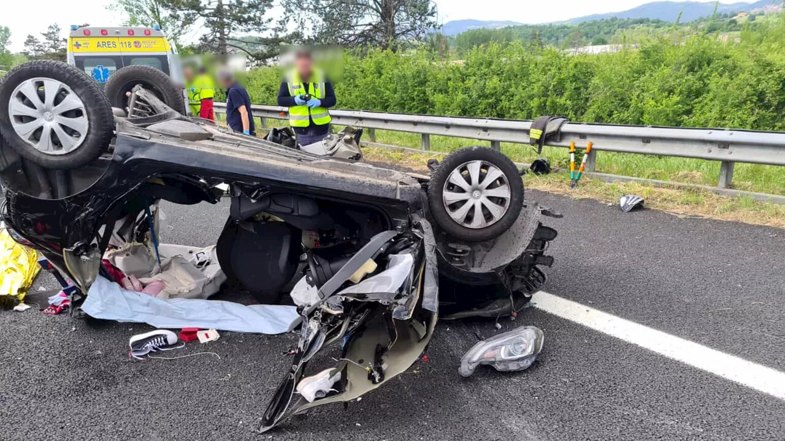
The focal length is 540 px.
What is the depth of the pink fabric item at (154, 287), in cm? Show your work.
Edge pixels: (142, 288), (164, 288)
Physical size ≈ 14.8 cm
Apparent size = 164 - 142 = 22 px
Depth = focal length * physical size / apparent size = 540 * 14.8 / 22 = 363.3 cm
